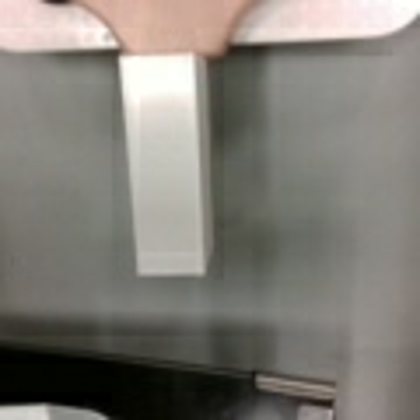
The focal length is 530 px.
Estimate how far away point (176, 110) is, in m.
0.141
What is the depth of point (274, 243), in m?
0.225
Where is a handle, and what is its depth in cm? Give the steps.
Pixel: (166, 166)
Opposite edges: (161, 58), (173, 275)
Size in pixels = sqrt((173 - 161)^2 + (275 - 58)^2) = 217 px
Real size: about 5.8 cm
Distance from the camera = focal length * real size / size in pixels = 530 * 5.8 / 217 = 14.2 cm
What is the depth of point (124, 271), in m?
0.233
